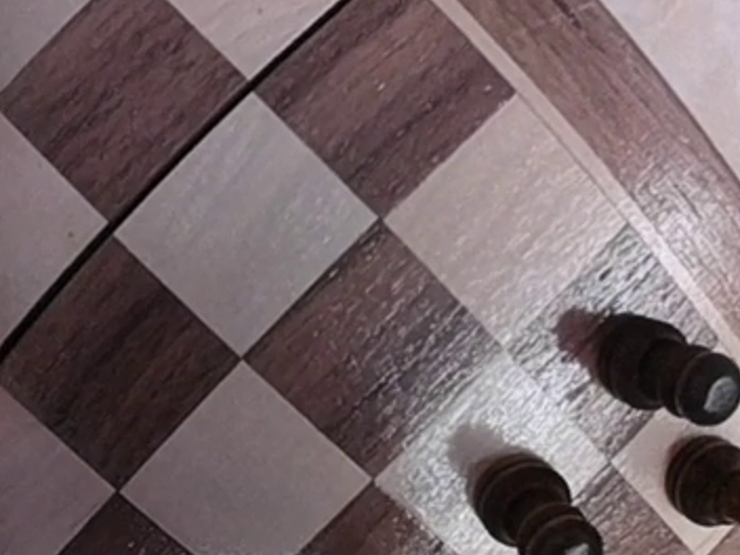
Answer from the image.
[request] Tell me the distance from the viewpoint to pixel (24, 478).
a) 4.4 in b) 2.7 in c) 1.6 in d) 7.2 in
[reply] a
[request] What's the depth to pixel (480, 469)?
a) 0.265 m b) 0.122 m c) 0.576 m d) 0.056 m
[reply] b
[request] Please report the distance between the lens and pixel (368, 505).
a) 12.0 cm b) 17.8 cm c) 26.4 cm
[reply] a
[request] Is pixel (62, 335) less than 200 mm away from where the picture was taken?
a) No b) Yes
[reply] b
